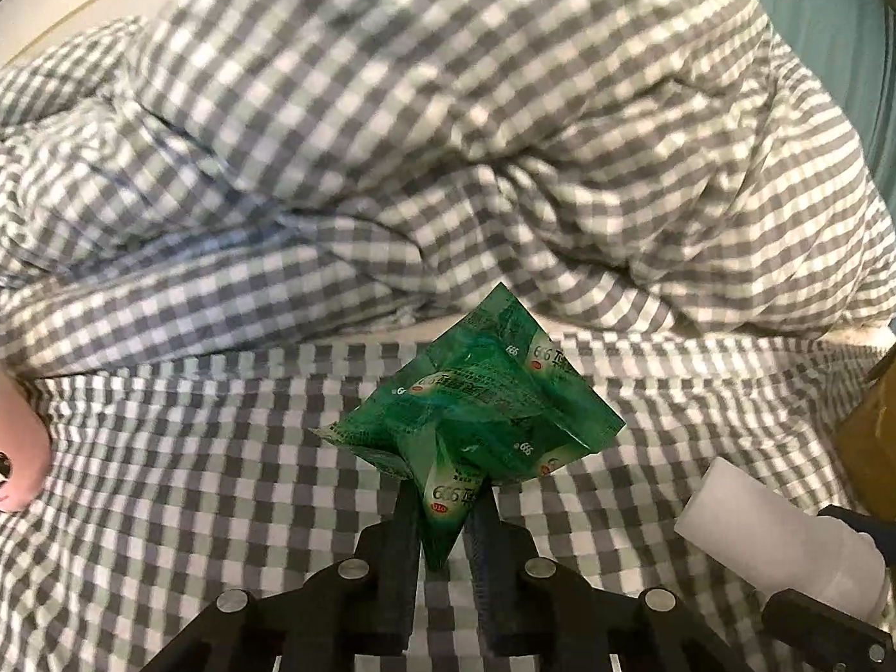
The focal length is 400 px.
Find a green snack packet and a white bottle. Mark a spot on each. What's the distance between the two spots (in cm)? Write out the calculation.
Green snack packet: pixel (491, 401), depth ≈ 11.0 cm
White bottle: pixel (745, 526), depth ≈ 9.6 cm
Difference in the image plane ≈ 9.4 cm
Depth difference = 11.0 − 9.6 = 1.4 cm
Distance = √(difference in the image plane² + depth difference²) = √(9.4² + 1.4²) = 9.5 cm
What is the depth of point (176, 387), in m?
0.192
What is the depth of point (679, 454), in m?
0.176
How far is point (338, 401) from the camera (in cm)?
19.1
